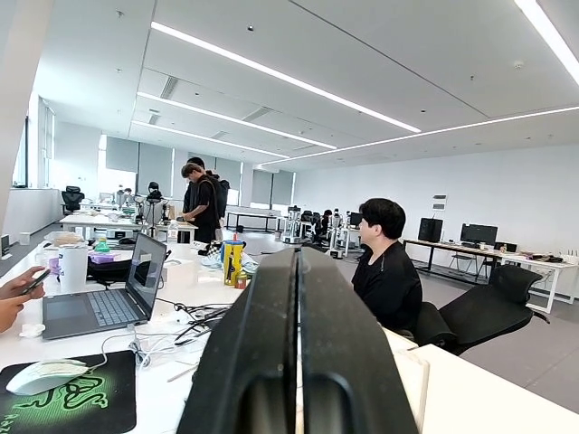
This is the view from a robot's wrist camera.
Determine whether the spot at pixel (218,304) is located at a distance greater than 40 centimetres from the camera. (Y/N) Y
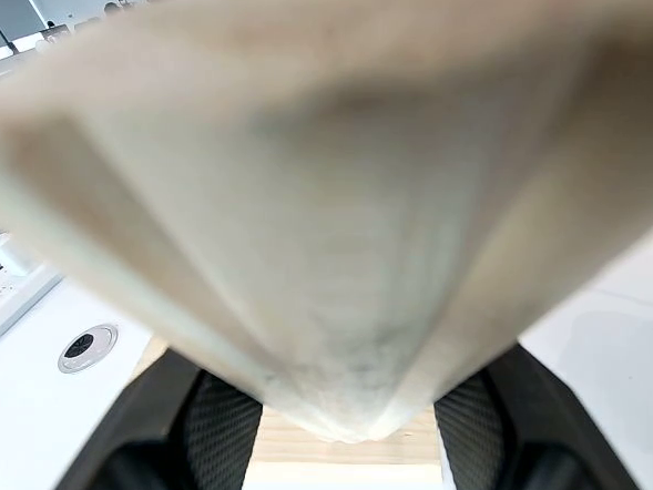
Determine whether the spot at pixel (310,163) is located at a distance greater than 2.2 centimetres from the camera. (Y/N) Y
